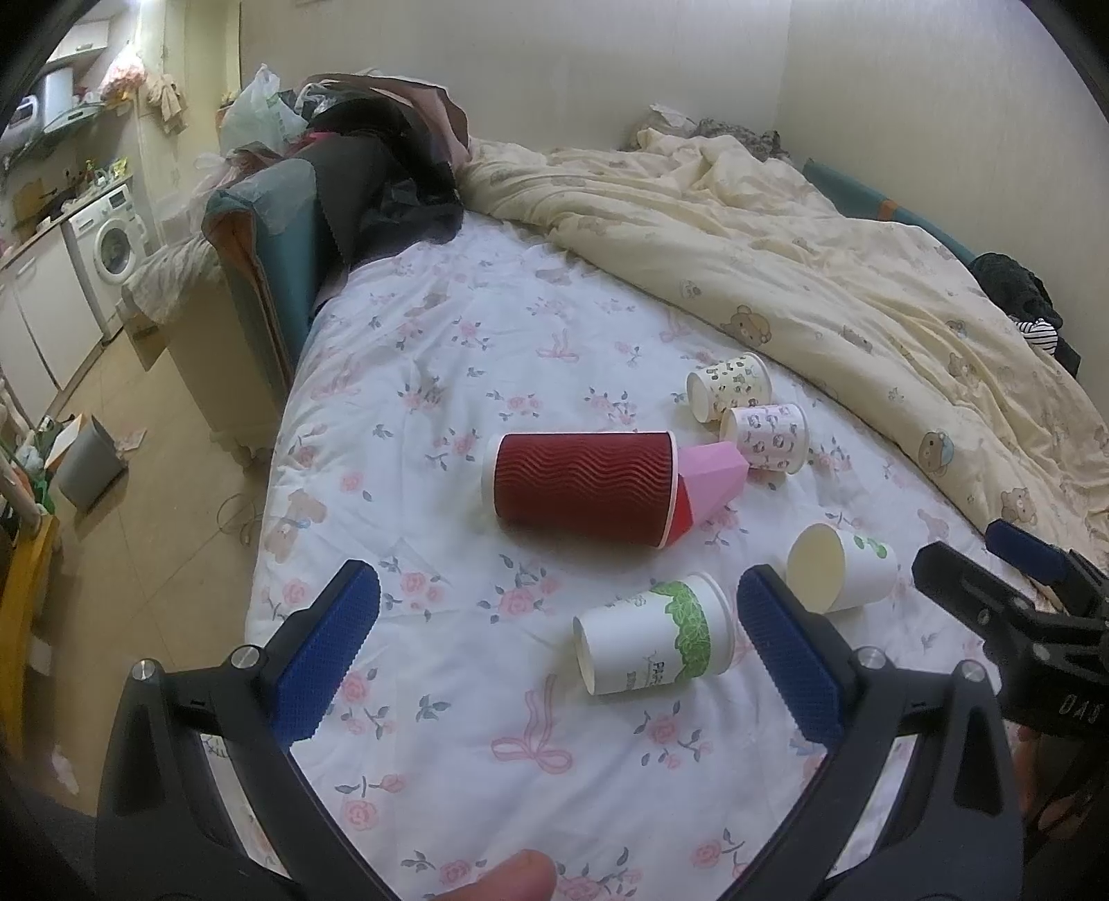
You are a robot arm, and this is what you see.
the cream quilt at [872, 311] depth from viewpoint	519 millimetres
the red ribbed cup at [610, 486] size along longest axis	127 millimetres
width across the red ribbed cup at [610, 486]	70 millimetres
